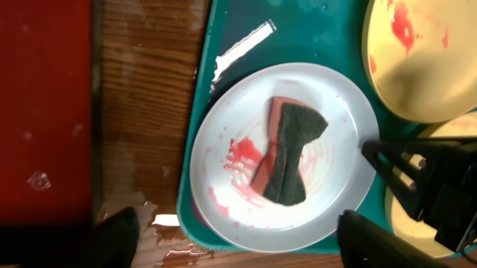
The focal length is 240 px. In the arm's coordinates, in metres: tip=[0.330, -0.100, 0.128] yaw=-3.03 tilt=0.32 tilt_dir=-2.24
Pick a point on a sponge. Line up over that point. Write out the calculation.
Sponge: pixel (297, 125)
Spot straight below the gripper: (205, 139)
Error right in the picture ≈ 0.080 m
Error up in the picture ≈ 0.013 m
Picture right, in the arm's axes = (cos(yaw), sin(yaw)) = (cos(-3.03), sin(-3.03)) = (-0.994, -0.111)
Picture up, in the arm's axes = (-sin(yaw), cos(yaw)) = (0.111, -0.994)
Move = error right * picture right + error up * picture up = 0.080 * (-0.994, -0.111) + 0.013 * (0.111, -0.994) = (-0.078, -0.022) m
New position = tip + move = (0.330, -0.100) + (-0.078, -0.022) = (0.252, -0.122) m
Length of the move = sqrt((-0.078)^2 + (-0.022)^2) = 0.081 m
Lined up already (within 0.02 m)? 0.081 >= 0.02, so no
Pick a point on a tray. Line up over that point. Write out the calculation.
Tray: pixel (315, 36)
Spot straight below the gripper: (205, 139)
Error right in the picture ≈ 0.101 m
Error up in the picture ≈ 0.092 m
Picture right, in the arm's axes = (cos(yaw), sin(yaw)) = (cos(-3.03), sin(-3.03)) = (-0.994, -0.111)
Picture up, in the arm's axes = (-sin(yaw), cos(yaw)) = (0.111, -0.994)
Move = error right * picture right + error up * picture up = 0.101 * (-0.994, -0.111) + 0.092 * (0.111, -0.994) = (-0.090, -0.103) m
New position = tip + move = (0.330, -0.100) + (-0.090, -0.103) = (0.240, -0.203) m
Length of the move = sqrt((-0.090)^2 + (-0.103)^2) = 0.137 m
Lined up already (within 0.02 m)? 0.137 >= 0.02, so no
